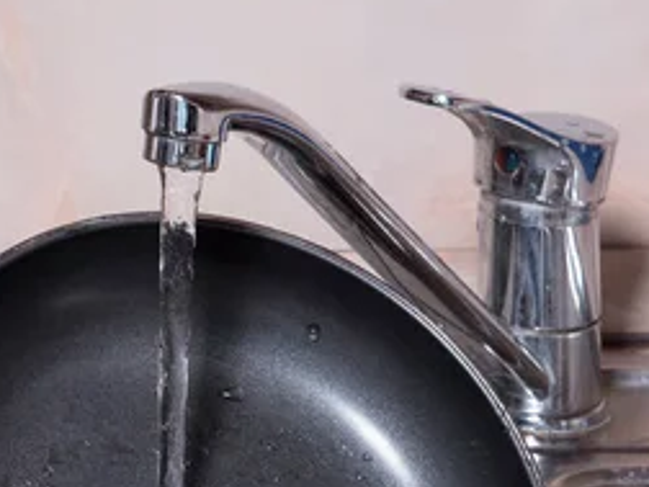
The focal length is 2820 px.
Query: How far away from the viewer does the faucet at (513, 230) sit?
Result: 1187 millimetres.
